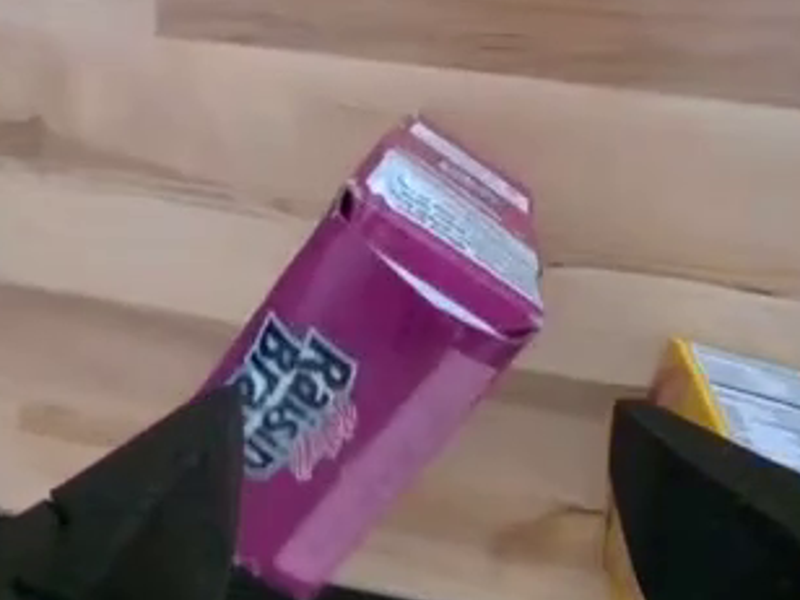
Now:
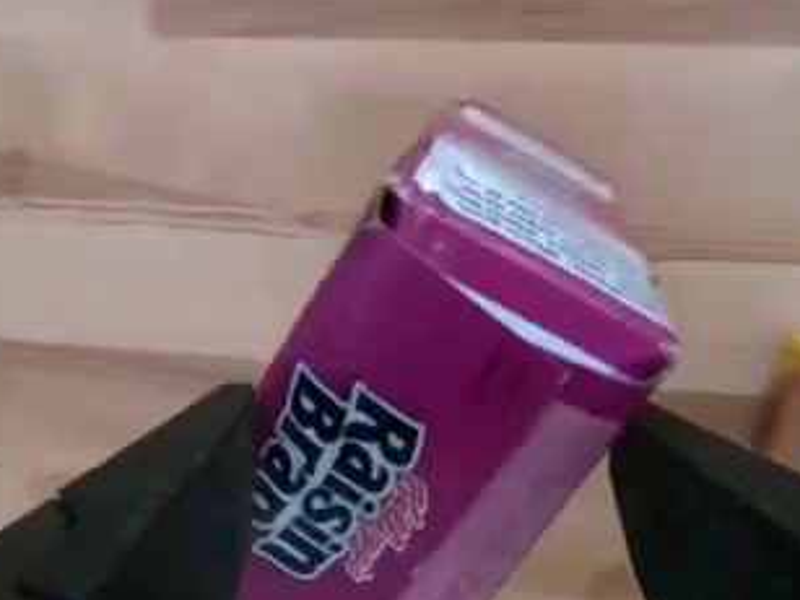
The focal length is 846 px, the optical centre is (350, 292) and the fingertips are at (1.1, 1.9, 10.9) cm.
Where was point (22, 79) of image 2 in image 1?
[42, 62]
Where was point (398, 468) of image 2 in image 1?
[336, 393]
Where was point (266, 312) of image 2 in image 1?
[236, 282]
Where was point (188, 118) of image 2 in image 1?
[183, 108]
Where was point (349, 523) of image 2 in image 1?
[296, 433]
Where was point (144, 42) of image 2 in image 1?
[150, 41]
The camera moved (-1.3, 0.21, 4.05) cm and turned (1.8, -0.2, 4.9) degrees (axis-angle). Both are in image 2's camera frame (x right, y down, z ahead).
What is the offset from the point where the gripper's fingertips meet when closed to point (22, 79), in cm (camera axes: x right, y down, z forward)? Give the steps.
Same point in image 1: (42, 62)
Lens distortion: small
Without the rotation = (42, 62) rotated by (-1.8, 0.2, -4.9) degrees = (30, 117)
Shift in y = 117 − 79 = 38 px
Pixels from centre = 117 − 292 = -175 px
Depth = (focal length × move down − pixels from centre × move ahead) / shift = (846 × 0.21 − (-175) × 4.05) / 38 = (177.66 − (-708.75)) / 38 = 886.41 / 38 = 23.3 cm
Right of the camera = (x − centre x) × depth / focal length = (22 − 350) × 23.3 / 846 = -9.0 cm
Down from the camera = (y − centre y) × depth / focal length = (79 − 292) × 23.3 / 846 = -5.9 cm
From the fingertips = (right, down, depth) − fingertips = (-9.0, -5.9, 23.3) − (1.1, 1.9, 10.9) = (-10.1, -7.8, 12.4) cm
Between the fingers? no
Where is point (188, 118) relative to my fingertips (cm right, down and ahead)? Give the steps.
Same point in image 1: (183, 108)
Lens distortion: small
Without the rotation = (183, 108) rotated by (-1.8, 0.2, -4.9) degrees = (173, 150)
Shift in y = 150 − 118 = 32 px
Pixels from centre = 150 − 292 = -142 px
Depth = (focal length × move down − pixels from centre × move ahead) / shift = (846 × 0.21 − (-142) × 4.05) / 32 = (177.66 − (-575.1)) / 32 = 752.76 / 32 = 23.5 cm
Right of the camera = (x − centre x) × depth / focal length = (188 − 350) × 23.5 / 846 = -4.5 cm
Down from the camera = (y − centre y) × depth / focal length = (118 − 292) × 23.5 / 846 = -4.8 cm
From the fingertips = (right, down, depth) − fingertips = (-4.5, -4.8, 23.5) − (1.1, 1.9, 10.9) = (-5.6, -6.7, 12.6) cm
Between the fingers? no
